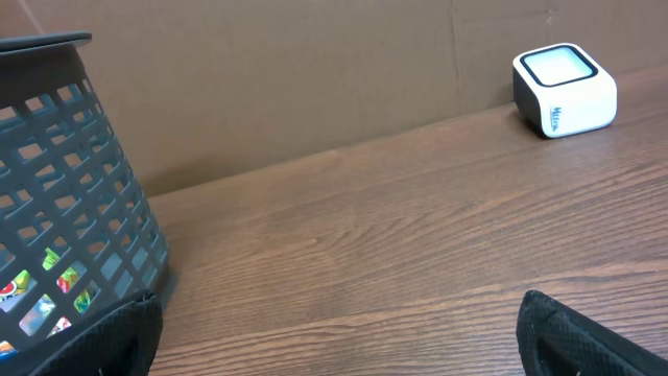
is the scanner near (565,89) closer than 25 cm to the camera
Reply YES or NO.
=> NO.
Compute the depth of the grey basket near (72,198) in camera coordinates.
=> Roughly 28.8 cm.
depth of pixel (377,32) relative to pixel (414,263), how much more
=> Roughly 21.2 cm.
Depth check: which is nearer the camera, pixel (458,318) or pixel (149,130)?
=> Pixel (458,318).
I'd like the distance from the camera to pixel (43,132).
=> Roughly 25.6 cm.
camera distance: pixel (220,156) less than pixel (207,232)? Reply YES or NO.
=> NO.
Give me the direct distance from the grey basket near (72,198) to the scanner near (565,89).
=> Roughly 55.1 cm.
